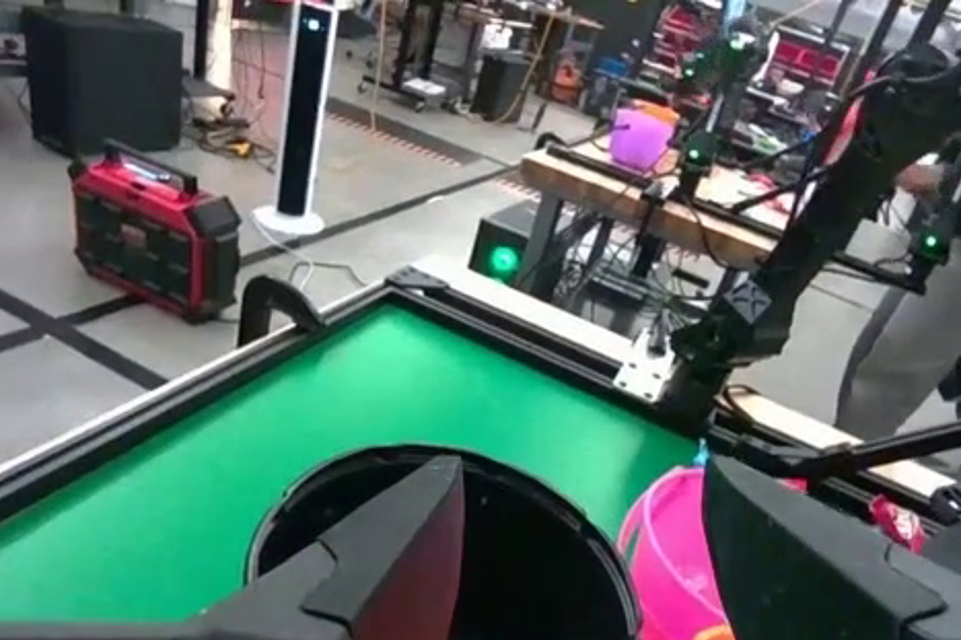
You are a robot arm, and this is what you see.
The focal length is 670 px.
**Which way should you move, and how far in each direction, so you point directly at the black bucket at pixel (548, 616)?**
left by 1 mm / down by 194 mm

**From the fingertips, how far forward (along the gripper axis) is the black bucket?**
approximately 204 mm

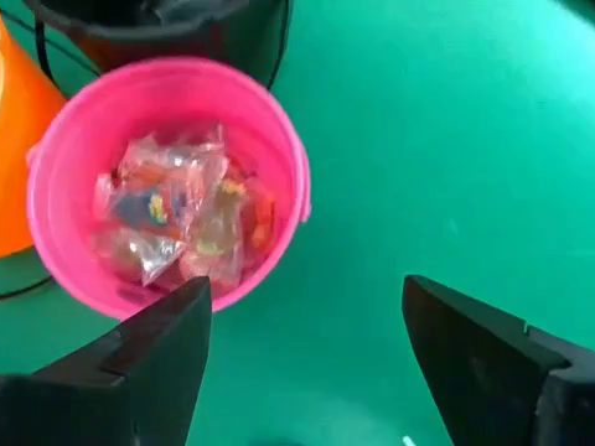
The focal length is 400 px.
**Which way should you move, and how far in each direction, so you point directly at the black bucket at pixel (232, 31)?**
left by 35 mm / up by 78 mm

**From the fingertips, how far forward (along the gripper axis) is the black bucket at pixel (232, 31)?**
approximately 148 mm

